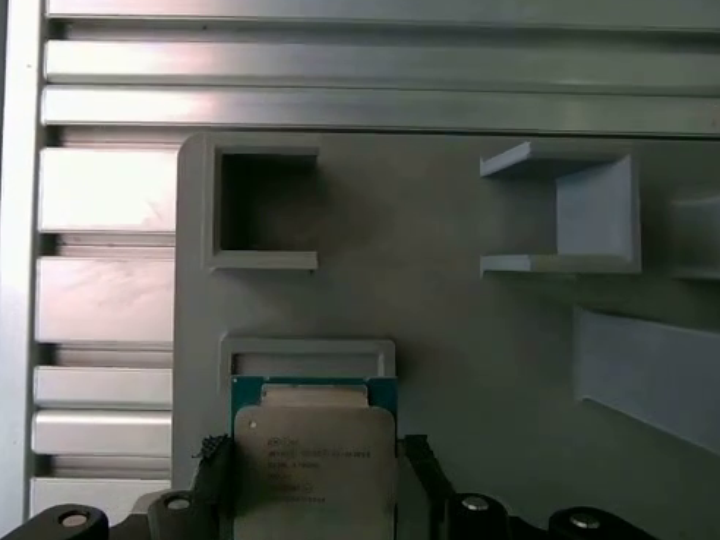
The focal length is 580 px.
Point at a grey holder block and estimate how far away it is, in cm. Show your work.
Location: (594, 193)
Opposite edges: (560, 147), (560, 272)
Apparent size = 272 − 147 = 125 px
Actual size ≈ 3.7 cm
Distance from the camera = focal length × actual size / apparent size = 580 × 3.7 / 125 = 17.2 cm
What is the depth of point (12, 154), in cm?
21.3
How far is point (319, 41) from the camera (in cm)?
21.6
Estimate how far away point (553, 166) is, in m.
0.181
